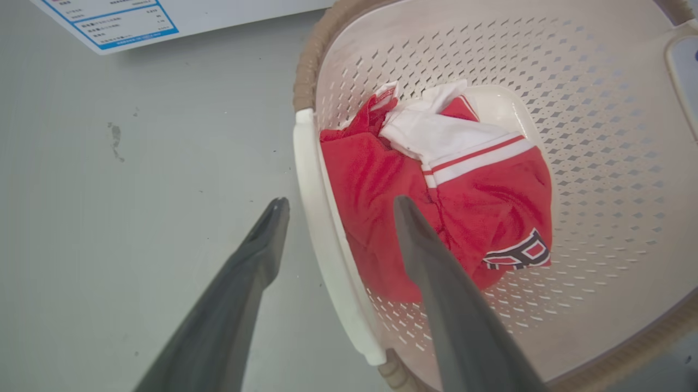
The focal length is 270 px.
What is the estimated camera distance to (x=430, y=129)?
0.724 feet

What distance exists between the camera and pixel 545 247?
0.207m

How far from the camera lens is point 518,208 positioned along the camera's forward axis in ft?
0.680
